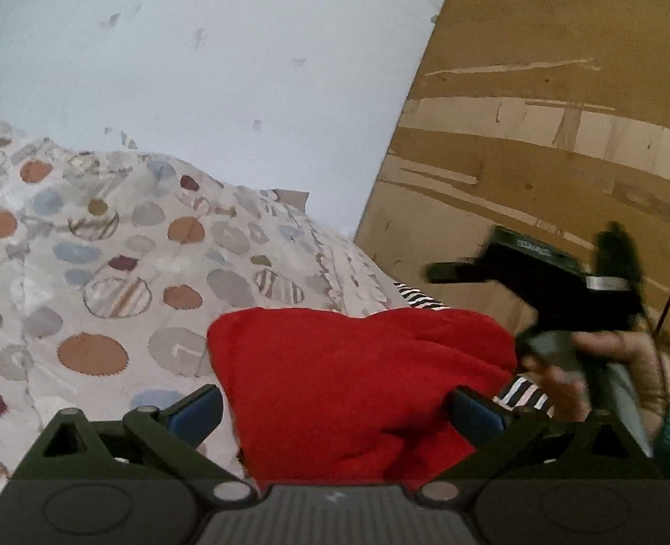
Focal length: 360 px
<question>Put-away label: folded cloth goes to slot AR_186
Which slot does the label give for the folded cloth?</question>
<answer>The folded cloth goes to slot AR_186.</answer>
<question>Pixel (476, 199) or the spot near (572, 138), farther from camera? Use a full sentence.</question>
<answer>Of pixel (476, 199) and the spot near (572, 138), the more remote from the camera is pixel (476, 199).</answer>
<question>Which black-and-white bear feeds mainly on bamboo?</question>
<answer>The giant panda</answer>
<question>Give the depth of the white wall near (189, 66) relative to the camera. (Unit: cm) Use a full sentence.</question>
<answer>In camera coordinates, the white wall near (189, 66) has a depth of 116.5 cm.</answer>
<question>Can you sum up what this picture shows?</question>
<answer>A gripper faces a crumpled red cloth in front of a spotted cover, while a hand on the right holds a dark device near a brown panel.</answer>
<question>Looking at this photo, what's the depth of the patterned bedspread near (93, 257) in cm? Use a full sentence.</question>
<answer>The camera is separated from the patterned bedspread near (93, 257) by 37.6 cm.</answer>
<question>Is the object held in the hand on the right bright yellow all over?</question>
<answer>No, it's mostly black.</answer>
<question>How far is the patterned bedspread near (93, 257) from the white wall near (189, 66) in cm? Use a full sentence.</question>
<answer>The segment joining the patterned bedspread near (93, 257) and the white wall near (189, 66) has a length of 116.6 cm.</answer>
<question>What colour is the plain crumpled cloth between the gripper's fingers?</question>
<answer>The cloth is red.</answer>
